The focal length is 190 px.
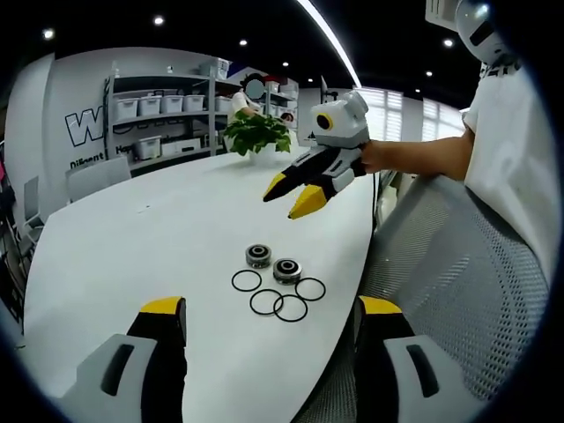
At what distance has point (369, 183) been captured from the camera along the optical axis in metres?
0.755

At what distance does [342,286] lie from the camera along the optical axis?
25.2cm

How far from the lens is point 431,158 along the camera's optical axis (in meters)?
0.239

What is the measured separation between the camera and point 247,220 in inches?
16.75

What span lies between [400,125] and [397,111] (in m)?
0.454

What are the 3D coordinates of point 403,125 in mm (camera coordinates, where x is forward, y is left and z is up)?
(4167, -3723, 2674)

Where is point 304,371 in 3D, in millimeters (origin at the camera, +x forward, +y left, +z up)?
(141, -27, -161)

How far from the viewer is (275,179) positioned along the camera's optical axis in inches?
10.49

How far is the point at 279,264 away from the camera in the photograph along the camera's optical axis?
0.271 meters

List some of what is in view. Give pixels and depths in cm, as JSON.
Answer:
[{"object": "wheels", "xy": [257, 256], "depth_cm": 28.7}]

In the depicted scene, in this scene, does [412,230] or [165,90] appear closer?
[412,230]

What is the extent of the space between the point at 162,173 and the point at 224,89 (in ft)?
8.561

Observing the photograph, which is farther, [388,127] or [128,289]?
[388,127]

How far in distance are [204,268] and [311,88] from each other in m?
6.339

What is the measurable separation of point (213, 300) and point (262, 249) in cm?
11.5

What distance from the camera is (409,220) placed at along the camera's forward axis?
0.930 ft

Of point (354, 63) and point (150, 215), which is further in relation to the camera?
point (354, 63)

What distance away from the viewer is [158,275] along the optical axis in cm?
24.8
